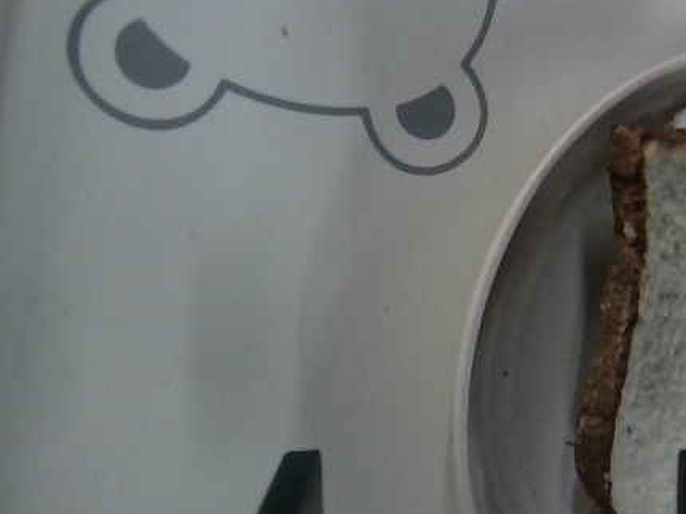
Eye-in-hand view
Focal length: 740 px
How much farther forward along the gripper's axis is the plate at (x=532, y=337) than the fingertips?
approx. 52mm
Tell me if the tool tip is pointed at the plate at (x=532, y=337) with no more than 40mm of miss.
yes
